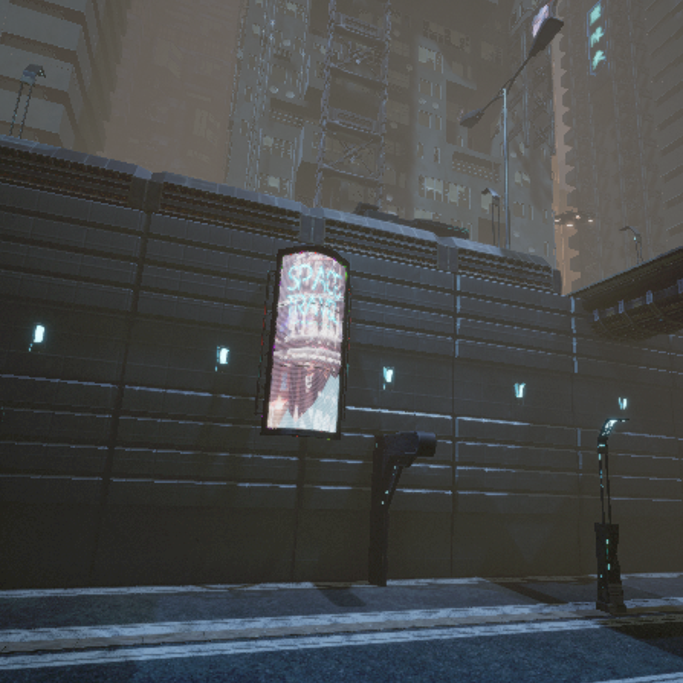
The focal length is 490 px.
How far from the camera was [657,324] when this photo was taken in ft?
64.9

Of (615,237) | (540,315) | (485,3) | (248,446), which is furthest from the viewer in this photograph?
(615,237)

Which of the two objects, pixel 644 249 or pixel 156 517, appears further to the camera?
pixel 644 249

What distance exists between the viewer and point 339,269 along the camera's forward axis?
18.8 m

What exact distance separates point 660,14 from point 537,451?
58435 mm

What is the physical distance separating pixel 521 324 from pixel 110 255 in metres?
16.2

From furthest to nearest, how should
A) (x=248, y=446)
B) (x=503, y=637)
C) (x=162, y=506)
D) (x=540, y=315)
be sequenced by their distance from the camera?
(x=540, y=315) > (x=248, y=446) > (x=162, y=506) > (x=503, y=637)

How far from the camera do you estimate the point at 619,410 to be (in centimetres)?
2185

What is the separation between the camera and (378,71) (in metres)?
37.8

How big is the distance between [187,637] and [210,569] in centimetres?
497

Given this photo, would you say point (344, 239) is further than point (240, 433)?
Yes

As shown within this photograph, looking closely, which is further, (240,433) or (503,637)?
(240,433)

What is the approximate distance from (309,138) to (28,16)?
1857 cm

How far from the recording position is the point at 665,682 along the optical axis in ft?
30.1

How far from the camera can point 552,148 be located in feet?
133

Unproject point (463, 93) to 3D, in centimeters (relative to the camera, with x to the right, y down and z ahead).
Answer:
(1076, -2159, 4313)

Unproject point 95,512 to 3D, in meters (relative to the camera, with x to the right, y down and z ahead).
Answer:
(-7.34, 5.15, 14.75)

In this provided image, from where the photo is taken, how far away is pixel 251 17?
4064 cm

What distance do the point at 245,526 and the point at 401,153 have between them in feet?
104

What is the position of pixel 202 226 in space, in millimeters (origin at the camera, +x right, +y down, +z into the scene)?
(-4861, -4001, 17513)

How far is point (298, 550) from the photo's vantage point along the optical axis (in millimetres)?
16253

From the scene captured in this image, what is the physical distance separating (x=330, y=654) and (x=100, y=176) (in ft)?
53.3

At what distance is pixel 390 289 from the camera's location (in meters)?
19.3
